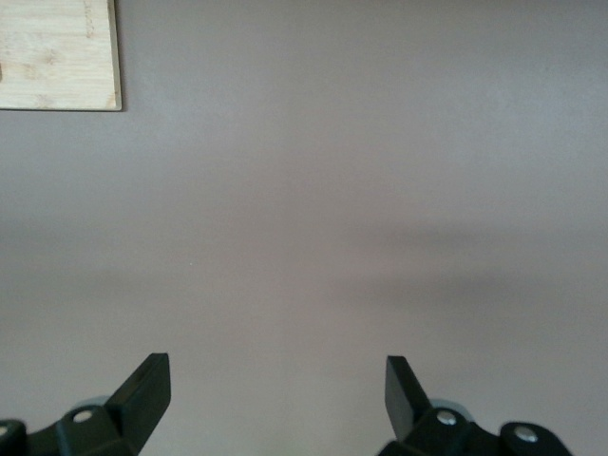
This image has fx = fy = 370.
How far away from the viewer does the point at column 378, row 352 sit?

I'd estimate 23.0 in.

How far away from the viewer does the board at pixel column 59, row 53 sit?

I'd estimate 18.8 in.

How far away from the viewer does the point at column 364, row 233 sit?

I'd estimate 21.4 in.

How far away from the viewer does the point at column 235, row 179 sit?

I'd estimate 20.8 in.

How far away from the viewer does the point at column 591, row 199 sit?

I'd estimate 21.1 in.

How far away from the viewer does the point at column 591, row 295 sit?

I'd estimate 22.3 in.

